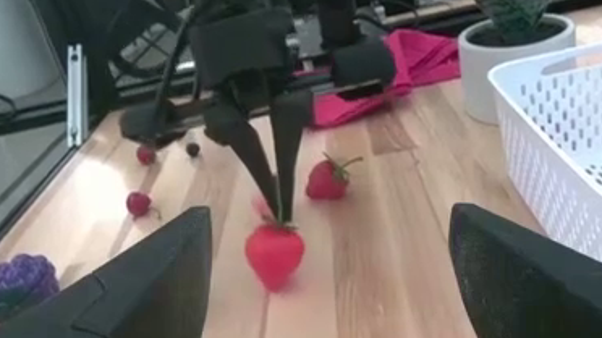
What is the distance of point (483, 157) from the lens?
1.444ft

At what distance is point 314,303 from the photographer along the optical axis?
339 mm

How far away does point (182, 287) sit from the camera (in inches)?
3.31

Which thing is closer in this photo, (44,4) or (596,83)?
(596,83)

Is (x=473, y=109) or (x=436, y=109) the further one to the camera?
(x=436, y=109)

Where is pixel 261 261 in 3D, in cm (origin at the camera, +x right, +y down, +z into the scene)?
(-2.6, 5.9, 34.5)

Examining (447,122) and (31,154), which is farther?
(31,154)

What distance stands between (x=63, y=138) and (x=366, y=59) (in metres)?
0.526

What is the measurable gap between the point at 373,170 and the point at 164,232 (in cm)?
38.1

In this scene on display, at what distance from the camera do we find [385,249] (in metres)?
0.367

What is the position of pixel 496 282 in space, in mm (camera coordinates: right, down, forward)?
(32, 19, 90)

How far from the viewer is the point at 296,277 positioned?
364mm

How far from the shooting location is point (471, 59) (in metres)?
0.467

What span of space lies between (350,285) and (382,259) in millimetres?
31

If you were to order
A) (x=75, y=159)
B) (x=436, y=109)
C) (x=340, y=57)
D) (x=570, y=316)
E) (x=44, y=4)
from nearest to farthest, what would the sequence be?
(x=570, y=316), (x=340, y=57), (x=436, y=109), (x=75, y=159), (x=44, y=4)

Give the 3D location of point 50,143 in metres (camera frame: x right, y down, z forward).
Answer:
(-0.352, -0.037, 0.722)

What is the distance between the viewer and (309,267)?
1.212ft

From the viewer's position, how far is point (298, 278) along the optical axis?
0.362m

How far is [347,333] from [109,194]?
323 mm

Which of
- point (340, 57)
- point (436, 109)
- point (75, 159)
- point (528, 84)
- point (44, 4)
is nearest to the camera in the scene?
point (340, 57)

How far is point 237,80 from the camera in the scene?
336 mm

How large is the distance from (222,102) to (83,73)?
0.461 metres

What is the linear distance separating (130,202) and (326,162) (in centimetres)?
18.8
